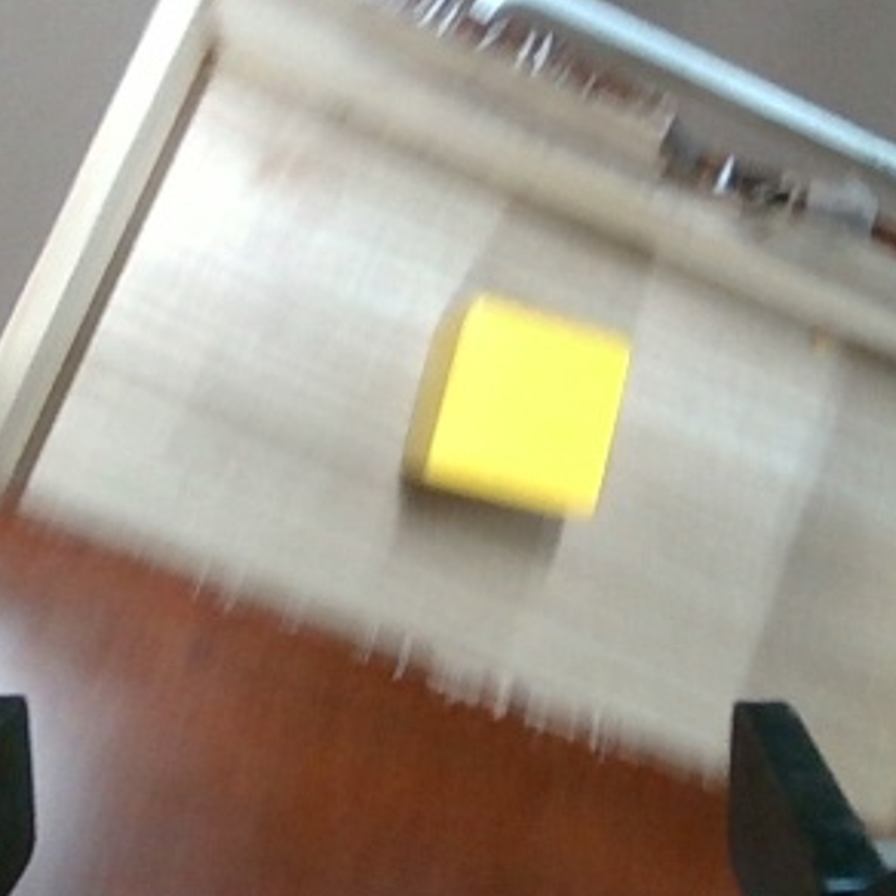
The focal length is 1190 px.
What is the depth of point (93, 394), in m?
0.374
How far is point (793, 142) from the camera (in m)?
0.526
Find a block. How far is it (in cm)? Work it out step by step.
Position in the image: (523, 385)
Edges: (495, 500), (542, 310)
Span in the image = √((542 - 495)² + (500 - 310)²) = 196 px
True span ≈ 5.6 cm
Distance from the camera = focal length · true span / span in the image = 1190 · 5.6 / 196 = 34.0 cm
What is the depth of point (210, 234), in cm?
38.2
